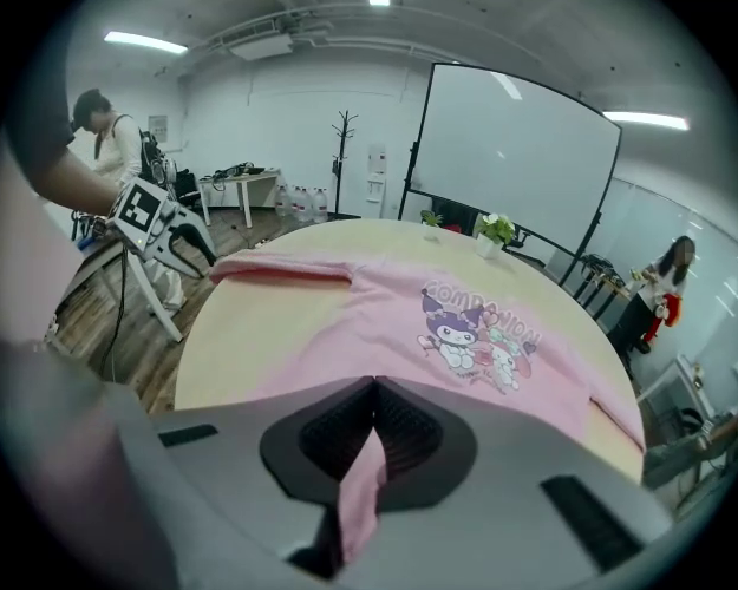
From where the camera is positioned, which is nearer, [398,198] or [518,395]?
[518,395]

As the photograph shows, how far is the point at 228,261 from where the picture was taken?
271 mm

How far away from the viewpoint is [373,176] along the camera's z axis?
2.460m

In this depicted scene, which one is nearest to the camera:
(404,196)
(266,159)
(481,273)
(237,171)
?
(481,273)

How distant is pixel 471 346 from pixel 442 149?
117.8 centimetres

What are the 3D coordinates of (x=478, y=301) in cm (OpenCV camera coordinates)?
(19.6, 1.2, 28.7)

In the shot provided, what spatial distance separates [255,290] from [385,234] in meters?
0.412

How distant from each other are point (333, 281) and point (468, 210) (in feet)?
5.345

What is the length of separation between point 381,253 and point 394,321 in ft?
0.762

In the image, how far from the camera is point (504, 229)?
0.446 m

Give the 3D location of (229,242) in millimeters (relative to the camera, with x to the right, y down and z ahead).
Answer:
(-1803, -668, 1923)

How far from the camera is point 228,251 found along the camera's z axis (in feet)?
5.765

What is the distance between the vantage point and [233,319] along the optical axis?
21.0cm

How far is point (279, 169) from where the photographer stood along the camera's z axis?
2492mm

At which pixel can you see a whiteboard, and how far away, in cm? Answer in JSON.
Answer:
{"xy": [511, 148], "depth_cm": 63.7}

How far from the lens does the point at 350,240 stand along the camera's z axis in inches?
18.43

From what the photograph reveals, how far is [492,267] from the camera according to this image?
0.479 metres
